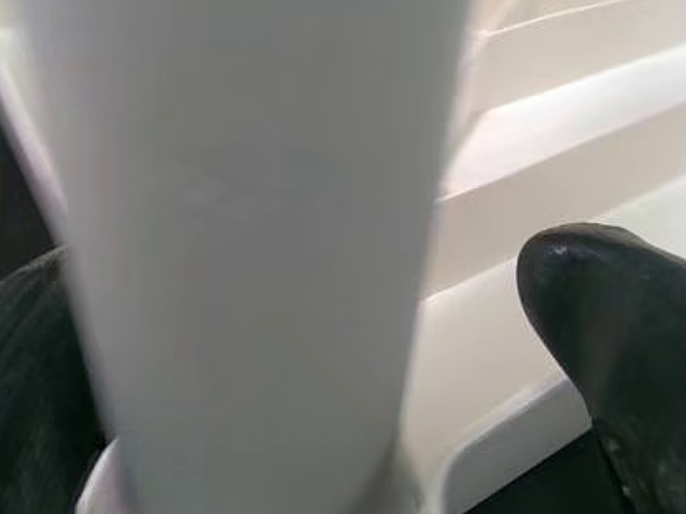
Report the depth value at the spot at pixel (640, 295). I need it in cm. The z-distance from the camera to the spot at pixel (640, 295) is 7.8 cm.
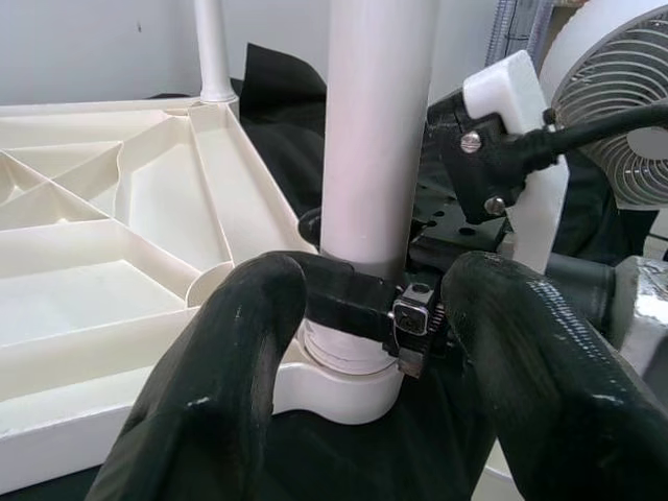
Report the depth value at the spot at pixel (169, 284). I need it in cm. The z-distance from the camera to the spot at pixel (169, 284) is 24.4 cm.
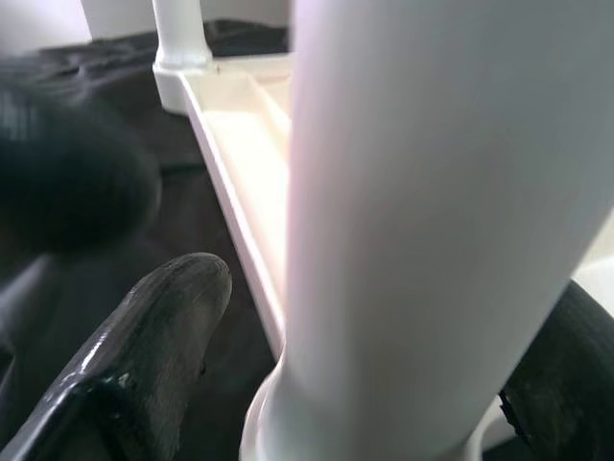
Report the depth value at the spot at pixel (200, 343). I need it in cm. The z-distance from the camera to the spot at pixel (200, 343) is 8.2 cm.
